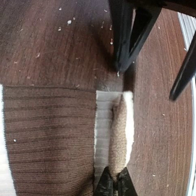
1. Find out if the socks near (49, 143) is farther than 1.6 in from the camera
Yes.
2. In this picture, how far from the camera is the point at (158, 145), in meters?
About 0.122 m.
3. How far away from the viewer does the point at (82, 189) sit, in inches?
About 3.2 in.
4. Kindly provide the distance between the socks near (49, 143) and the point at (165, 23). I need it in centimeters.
About 21.7 cm.
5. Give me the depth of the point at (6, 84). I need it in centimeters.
The depth is 7.5 cm.
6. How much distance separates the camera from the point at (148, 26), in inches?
About 4.2 in from the camera.
